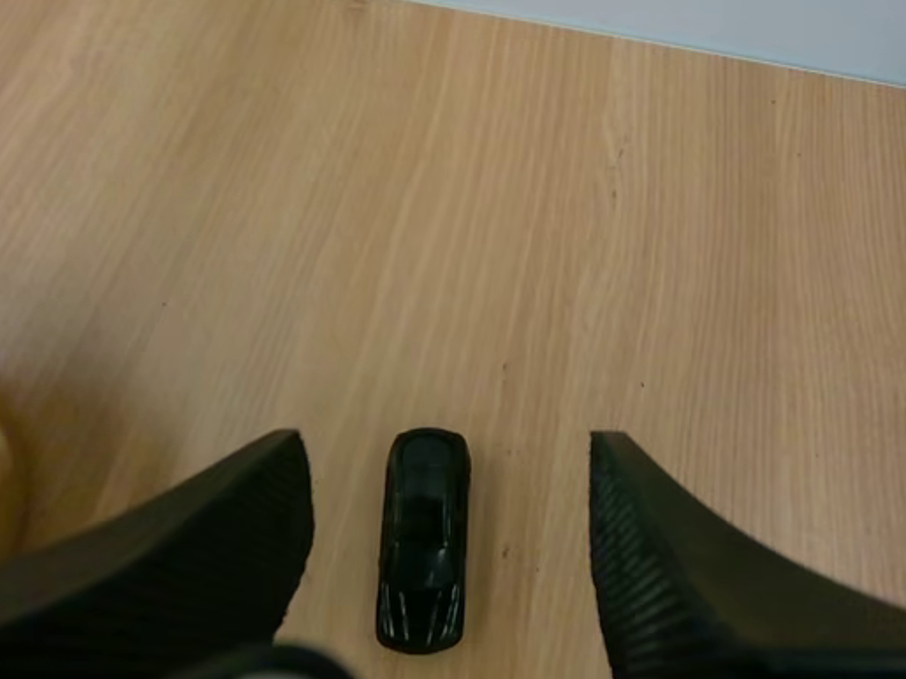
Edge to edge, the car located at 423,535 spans 2.7 centimeters.
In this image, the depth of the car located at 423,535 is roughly 21.2 centimeters.
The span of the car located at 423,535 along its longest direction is 6.8 centimeters.
